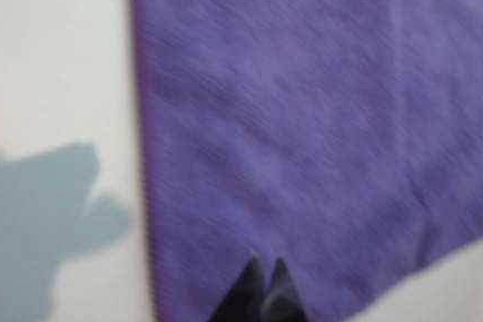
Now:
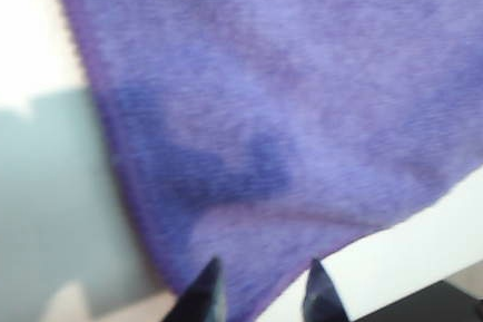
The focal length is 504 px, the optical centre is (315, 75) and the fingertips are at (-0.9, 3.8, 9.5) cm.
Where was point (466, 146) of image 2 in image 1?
[387, 266]
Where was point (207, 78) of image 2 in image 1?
[219, 213]
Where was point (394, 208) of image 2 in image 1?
[335, 314]
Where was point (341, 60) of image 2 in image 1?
[303, 202]
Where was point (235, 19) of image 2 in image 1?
[241, 175]
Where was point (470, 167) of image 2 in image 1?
[389, 282]
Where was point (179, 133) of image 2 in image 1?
[196, 250]
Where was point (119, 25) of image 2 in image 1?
[172, 178]
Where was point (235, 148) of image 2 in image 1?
[231, 263]
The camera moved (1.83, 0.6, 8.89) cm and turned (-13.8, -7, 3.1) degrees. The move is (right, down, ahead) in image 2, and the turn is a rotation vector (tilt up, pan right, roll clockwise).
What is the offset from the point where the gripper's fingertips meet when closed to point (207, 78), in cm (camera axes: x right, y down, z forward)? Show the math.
In image 1: (219, 213)
Lens distortion: small
Corrected for the turn = (219, 213) rotated by (13.8, 7, -3.1) degrees = (288, 90)
Shift in x = 288 - 207 = 81 px
Pixels from centre = 288 - 315 = -27 px
Depth = (focal length × move right - pixels from centre × move ahead) / shift = (504 × 1.83 - (-27) × 8.89) / 81 = (922.32 - (-240.03)) / 81 = 1162.35 / 81 = 14.3 cm
Right of the camera = (x - centre x) × depth / focal length = (207 - 315) × 14.3 / 504 = -3.1 cm
Down from the camera = (y - centre y) × depth / focal length = (78 - 75) × 14.3 / 504 = 0.1 cm
Offset = (right, down, depth) - fingertips = (-3.1, 0.1, 14.3) - (-0.9, 3.8, 9.5) = (-2.2, -3.7, 4.8) cm
If I closed now, would that point be between the fingertips? no
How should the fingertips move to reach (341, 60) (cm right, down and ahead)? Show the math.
In image 1: (303, 202)
Lens distortion: small
Corrected for the turn = (303, 202) rotated by (13.8, 7, -3.1) degrees = (368, 77)
Shift in x = 368 - 341 = 27 px
Pixels from centre = 368 - 315 = 53 px
Depth = (focal length × move right - pixels from centre × move ahead) / shift = (504 × 1.83 - 53 × 8.89) / 27 = (922.32 - 471.17) / 27 = 451.15 / 27 = 16.7 cm
Right of the camera = (x - centre x) × depth / focal length = (341 - 315) × 16.7 / 504 = 0.9 cm
Down from the camera = (y - centre y) × depth / focal length = (60 - 75) × 16.7 / 504 = -0.5 cm
Offset = (right, down, depth) - fingertips = (0.9, -0.5, 16.7) - (-0.9, 3.8, 9.5) = (1.8, -4.3, 7.2) cm
If I closed now, would that point be between the fingertips? no
